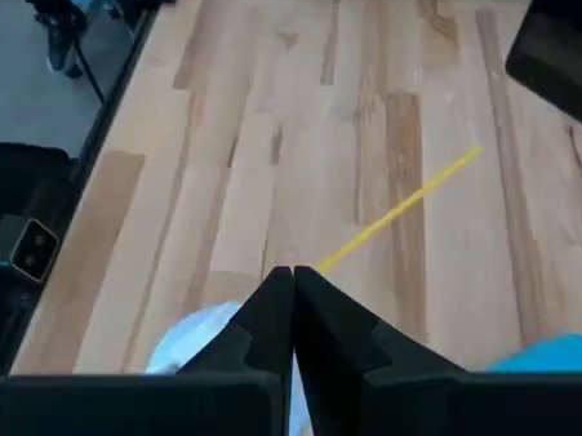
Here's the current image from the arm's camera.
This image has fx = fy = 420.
Check which of the point at (114, 31) and the point at (532, 167) is farther from the camera.
Answer:
The point at (114, 31).
Are the camera and the thin yellow straw near (400, 210) separated by more than 10 inches?
Answer:
Yes.
please estimate depth for the point at (279, 133)
Measure in inches. Round it. Write numbers in words.
Answer:
Sixteen inches.
